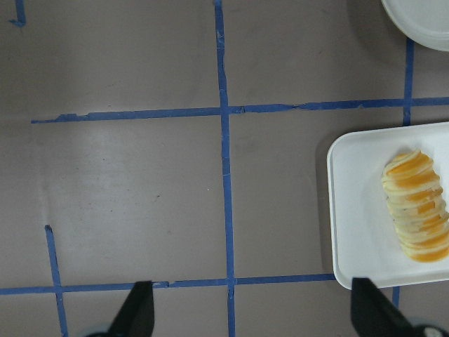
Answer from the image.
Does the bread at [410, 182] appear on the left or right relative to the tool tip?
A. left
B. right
B. right
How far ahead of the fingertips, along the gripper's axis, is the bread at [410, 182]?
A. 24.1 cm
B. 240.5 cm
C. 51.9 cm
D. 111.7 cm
A. 24.1 cm
